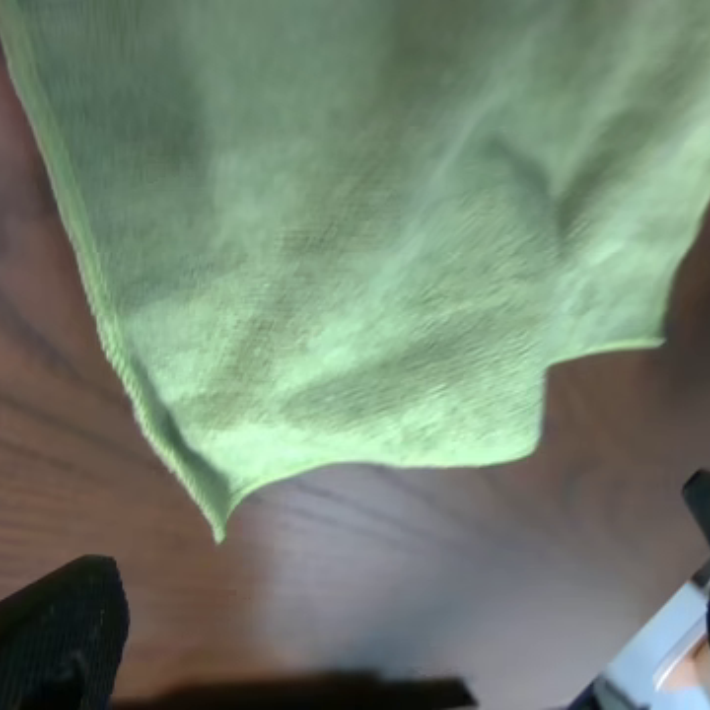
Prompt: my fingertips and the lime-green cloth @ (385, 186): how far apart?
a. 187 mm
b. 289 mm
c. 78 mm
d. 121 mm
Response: d

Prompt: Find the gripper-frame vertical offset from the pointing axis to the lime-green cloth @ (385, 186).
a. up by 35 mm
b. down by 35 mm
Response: a

